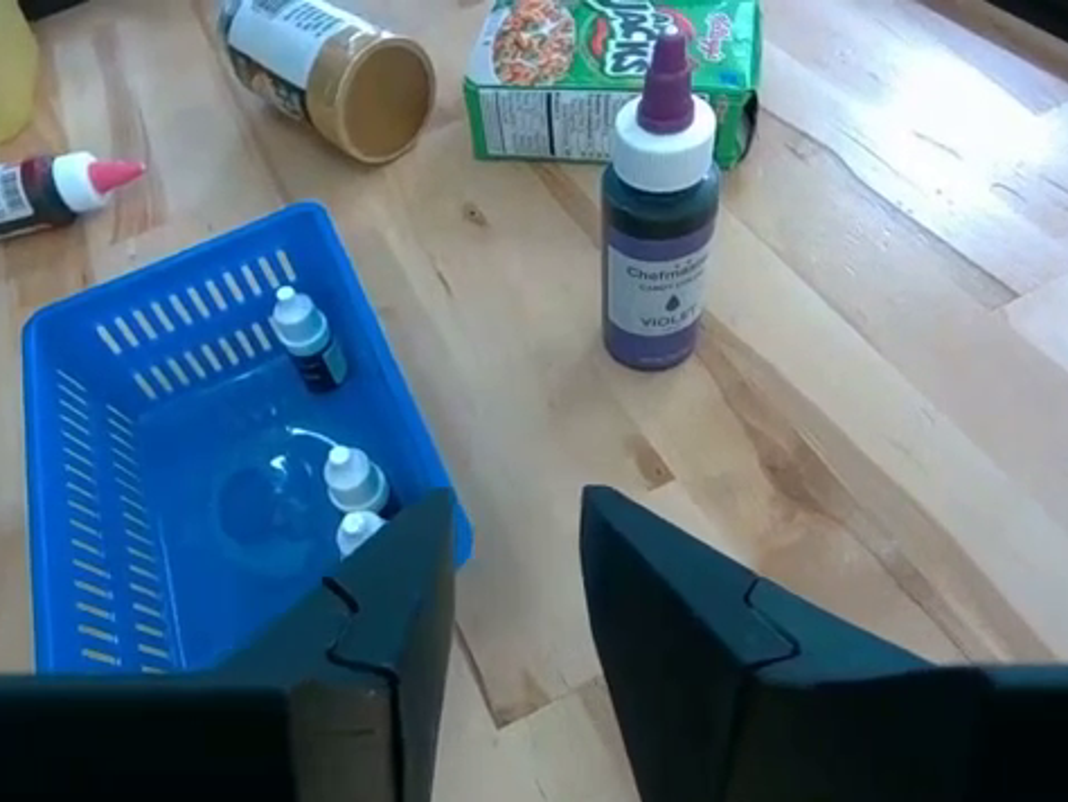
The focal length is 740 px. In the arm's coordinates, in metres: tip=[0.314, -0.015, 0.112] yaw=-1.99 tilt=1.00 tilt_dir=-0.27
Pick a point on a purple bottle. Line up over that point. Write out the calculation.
Purple bottle: at (659, 179)
Spot straight below the gripper: (594, 712)
Gap right in the picture ~ 0.036 m
Gap up in the picture ~ 0.119 m
Picture right, in the arm's axes = (cos(yaw), sin(yaw)) = (cos(-1.99), sin(-1.99)) = (-0.407, -0.913)
Picture up, in the arm's axes = (-sin(yaw), cos(yaw)) = (0.913, -0.407)
Move = gap right * picture right + gap up * picture up = 0.036 * (-0.407, -0.913) + 0.119 * (0.913, -0.407) = (0.094, -0.081) m
New position = tip + move = (0.314, -0.015) + (0.094, -0.081) = (0.408, -0.096) m
Length of the move = sqrt(0.094**2 + (-0.081)**2) = 0.124 m
Lined up before the move (within 0.02 m)? 0.124 >= 0.02, so no
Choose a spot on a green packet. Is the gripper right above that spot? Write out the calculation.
Green packet: at (559, 64)
Spot straight below the gripper: (594, 712)
Gap right in the picture ~ 0.013 m (as if seen from straight overhead; perspective puts the point's pixel left of the landing spot)
Gap up in the picture ~ 0.253 m
Picture right, in the arm's axes = (cos(yaw), sin(yaw)) = (cos(-1.99), sin(-1.99)) = (-0.407, -0.913)
Picture up, in the arm's axes = (-sin(yaw), cos(yaw)) = (0.913, -0.407)
Move = gap right * picture right + gap up * picture up = 0.013 * (-0.407, -0.913) + 0.253 * (0.913, -0.407) = (0.226, -0.115) m
New position = tip + move = (0.314, -0.015) + (0.226, -0.115) = (0.540, -0.130) m
Length of the move = sqrt(0.226**2 + (-0.115)**2) = 0.254 m
Lined up (within 0.02 m)? 0.254 >= 0.02, so no
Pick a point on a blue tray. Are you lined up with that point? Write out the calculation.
Blue tray: at (163, 384)
Spot straight below the gripper: (594, 712)
Gap right in the picture ~ -0.153 m
Gap up in the picture ~ 0.123 m
Picture right, in the arm's axes = (cos(yaw), sin(yaw)) = (cos(-1.99), sin(-1.99)) = (-0.407, -0.913)
Picture up, in the arm's axes = (-sin(yaw), cos(yaw)) = (0.913, -0.407)
Move = gap right * picture right + gap up * picture up = -0.153 * (-0.407, -0.913) + 0.123 * (0.913, -0.407) = (0.175, 0.090) m
New position = tip + move = (0.314, -0.015) + (0.175, 0.090) = (0.489, 0.075) m
Length of the move = sqrt(0.175**2 + 0.090**2) = 0.197 m
Lined up (within 0.02 m)? 0.197 >= 0.02, so no
